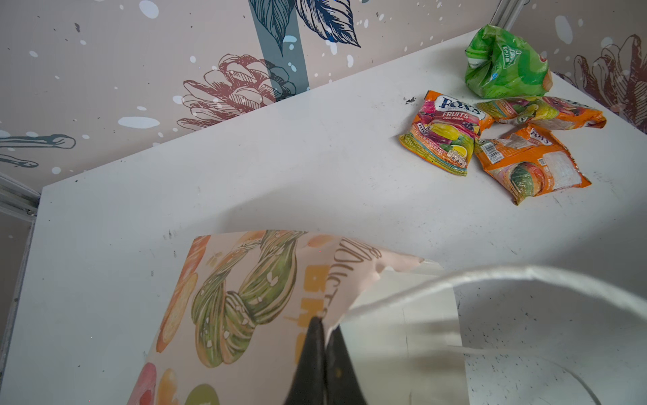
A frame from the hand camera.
Operator: need width of the bag at (448, 124)
(Unit: m) Roughly is fine. Number only.
Robot: 0.11
Operator: what depth is the bag at (448, 124) at
(Unit: m) Roughly is fine. Number only.
Robot: 0.42
Operator: Now find how far the bag at (448, 124) is from the green packet at (509, 71). (Unit: m) Roughly is fine. Number only.
Robot: 0.16
Operator: What's the distance to the green packet from the camera position in m? Roughly is fine. Number only.
Robot: 0.43
